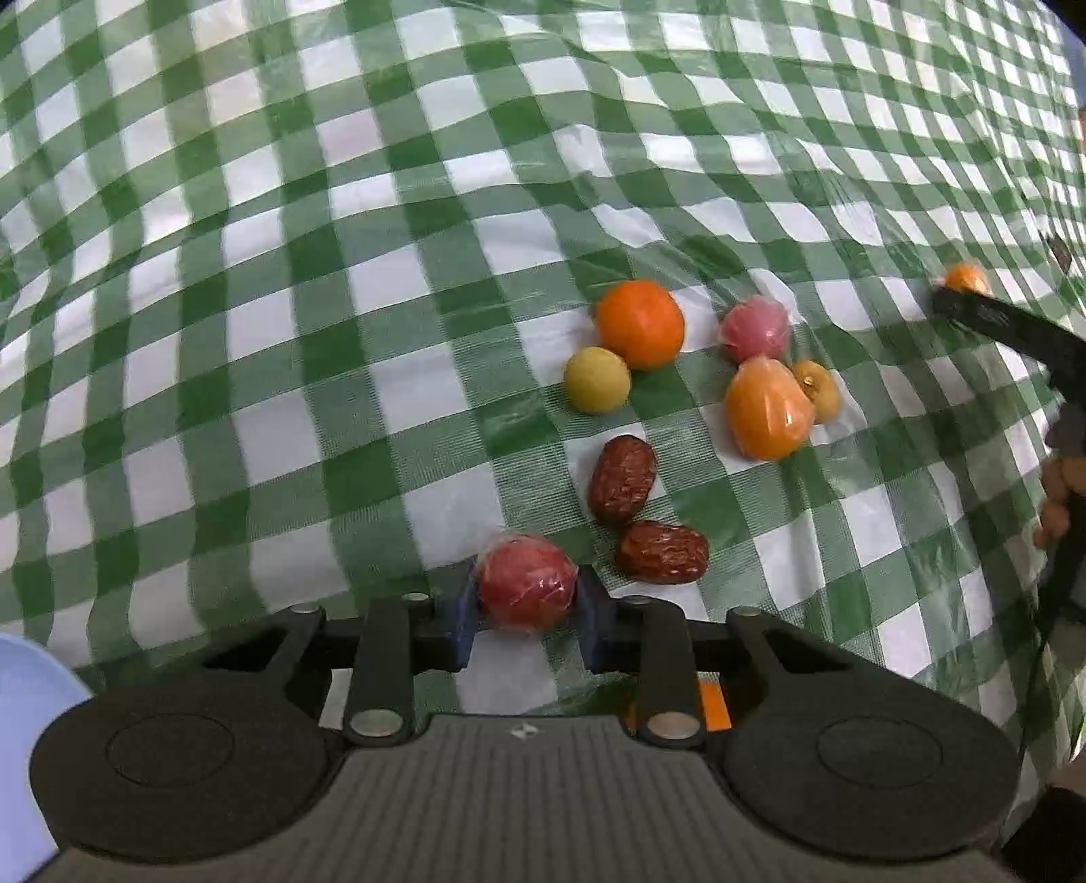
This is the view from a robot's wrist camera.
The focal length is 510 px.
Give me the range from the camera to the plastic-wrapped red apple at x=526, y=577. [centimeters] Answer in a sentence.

Along the camera's viewing axis, the plastic-wrapped red apple at x=526, y=577 is 13.3 centimeters out.

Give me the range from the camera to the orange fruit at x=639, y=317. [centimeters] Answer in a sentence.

Along the camera's viewing axis, the orange fruit at x=639, y=317 is 17.9 centimeters out.

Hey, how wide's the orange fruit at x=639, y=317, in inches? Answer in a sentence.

The span of the orange fruit at x=639, y=317 from edge to edge is 1.4 inches.

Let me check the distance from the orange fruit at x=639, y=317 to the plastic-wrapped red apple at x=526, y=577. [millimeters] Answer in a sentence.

The direct distance between the orange fruit at x=639, y=317 and the plastic-wrapped red apple at x=526, y=577 works out to 104 millimeters.

